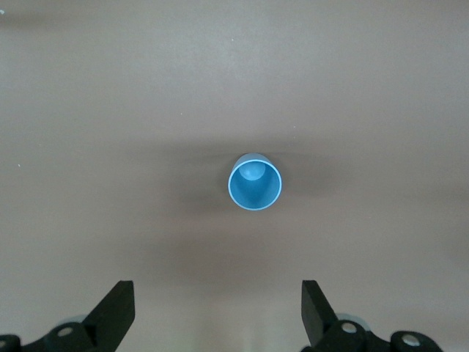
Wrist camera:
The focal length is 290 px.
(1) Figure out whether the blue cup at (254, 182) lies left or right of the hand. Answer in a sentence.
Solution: It's right for the blue cup at (254, 182).
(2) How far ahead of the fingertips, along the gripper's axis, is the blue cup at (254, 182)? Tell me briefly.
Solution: 35 cm.
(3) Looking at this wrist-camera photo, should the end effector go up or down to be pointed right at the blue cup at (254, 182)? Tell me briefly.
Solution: Up, in the camera frame.
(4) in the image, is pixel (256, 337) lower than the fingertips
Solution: Yes.
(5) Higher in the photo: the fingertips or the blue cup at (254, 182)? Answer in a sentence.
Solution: The blue cup at (254, 182) is higher in the photo.
